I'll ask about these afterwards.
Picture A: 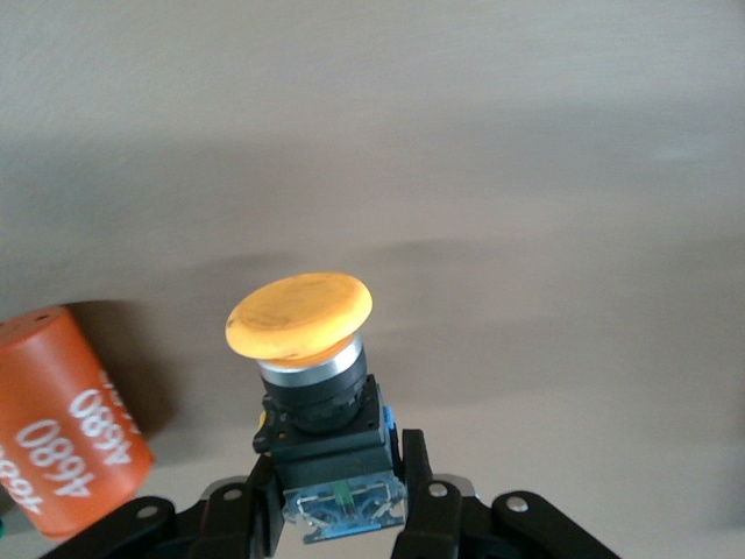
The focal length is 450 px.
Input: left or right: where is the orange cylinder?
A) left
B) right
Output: A)
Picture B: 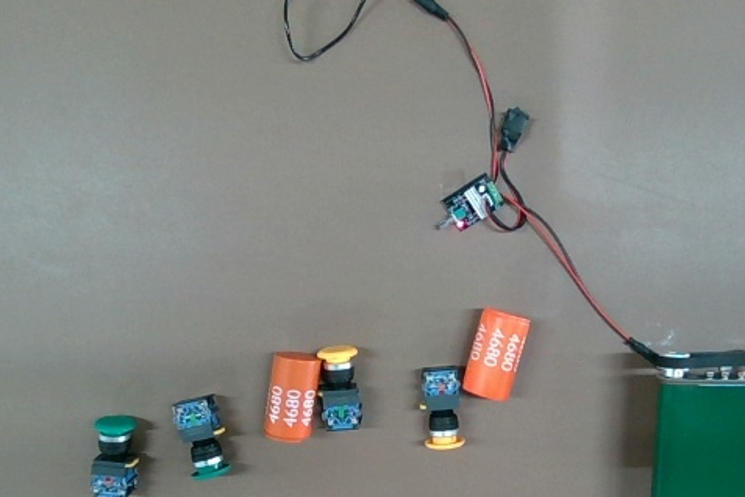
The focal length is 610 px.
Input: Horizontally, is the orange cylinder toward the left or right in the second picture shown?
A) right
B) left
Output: A)
